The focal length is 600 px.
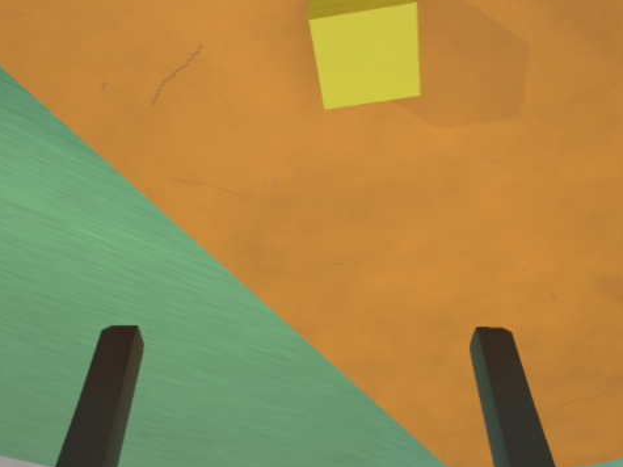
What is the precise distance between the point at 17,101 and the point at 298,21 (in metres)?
0.10

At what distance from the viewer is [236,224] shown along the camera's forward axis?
23.7 centimetres

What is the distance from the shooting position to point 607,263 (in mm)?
258

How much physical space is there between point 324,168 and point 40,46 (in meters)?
0.10

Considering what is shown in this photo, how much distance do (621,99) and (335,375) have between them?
196 millimetres

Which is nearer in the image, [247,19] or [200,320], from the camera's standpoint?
[247,19]

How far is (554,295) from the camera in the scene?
0.899ft

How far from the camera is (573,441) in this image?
1.262 ft

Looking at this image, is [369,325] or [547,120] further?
[369,325]

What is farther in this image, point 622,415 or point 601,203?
point 622,415

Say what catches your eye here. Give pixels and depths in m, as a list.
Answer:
- block [365,43]: 0.153 m

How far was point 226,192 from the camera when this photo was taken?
225 mm

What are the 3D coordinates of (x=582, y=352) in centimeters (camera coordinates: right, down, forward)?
(14.0, 6.1, 30.9)

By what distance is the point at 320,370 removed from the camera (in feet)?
1.05

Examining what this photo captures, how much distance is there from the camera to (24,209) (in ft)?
0.76

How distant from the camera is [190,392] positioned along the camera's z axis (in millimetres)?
335

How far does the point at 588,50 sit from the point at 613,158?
4.8 cm

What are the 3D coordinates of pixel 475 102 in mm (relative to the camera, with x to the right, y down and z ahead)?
(54, -43, 198)
